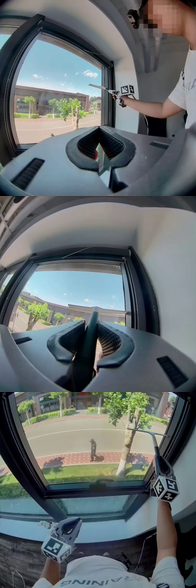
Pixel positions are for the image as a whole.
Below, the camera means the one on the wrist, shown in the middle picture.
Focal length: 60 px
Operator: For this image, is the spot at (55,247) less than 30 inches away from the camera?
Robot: Yes
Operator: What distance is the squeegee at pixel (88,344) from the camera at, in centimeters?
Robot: 7 centimeters
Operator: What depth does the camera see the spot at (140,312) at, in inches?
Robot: 7 inches
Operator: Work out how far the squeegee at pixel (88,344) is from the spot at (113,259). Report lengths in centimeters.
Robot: 37 centimeters
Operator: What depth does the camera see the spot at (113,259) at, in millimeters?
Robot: 320 millimeters
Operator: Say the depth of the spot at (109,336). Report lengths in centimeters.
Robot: 7 centimeters
